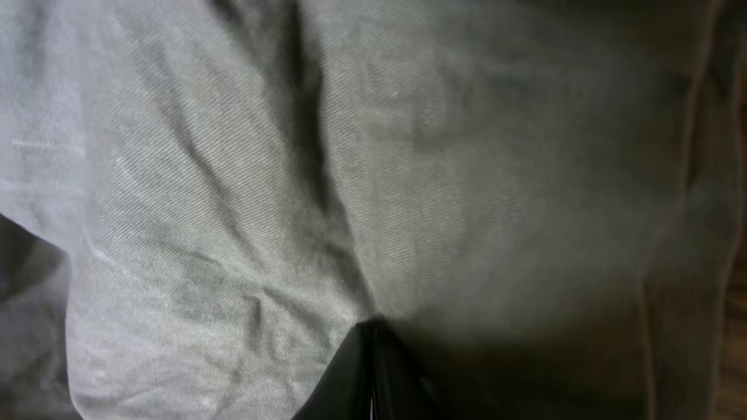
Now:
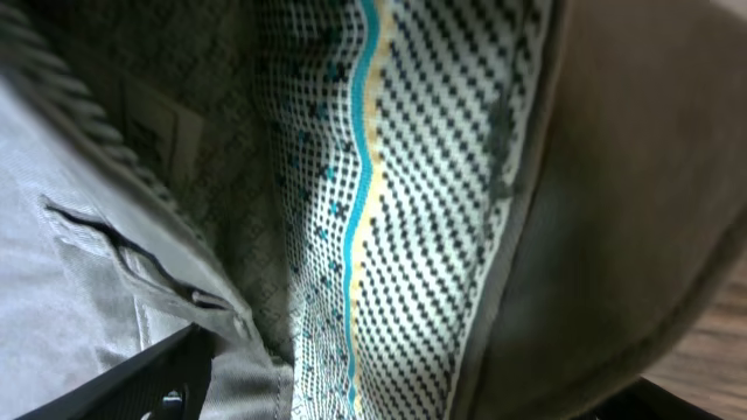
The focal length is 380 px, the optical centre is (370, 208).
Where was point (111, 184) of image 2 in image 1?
moved
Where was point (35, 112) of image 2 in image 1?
moved
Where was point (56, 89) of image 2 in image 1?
moved
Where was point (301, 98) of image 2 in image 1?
moved
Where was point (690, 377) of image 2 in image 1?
out of view
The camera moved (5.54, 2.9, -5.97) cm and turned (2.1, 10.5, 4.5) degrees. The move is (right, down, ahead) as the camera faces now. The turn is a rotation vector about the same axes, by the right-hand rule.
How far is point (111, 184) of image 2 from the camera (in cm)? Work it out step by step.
Same point in image 1: it moved, so can't triangulate
Depth by eye: about 5.8 cm
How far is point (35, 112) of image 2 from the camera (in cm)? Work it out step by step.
Same point in image 1: it moved, so can't triangulate
Depth by eye: about 5.3 cm
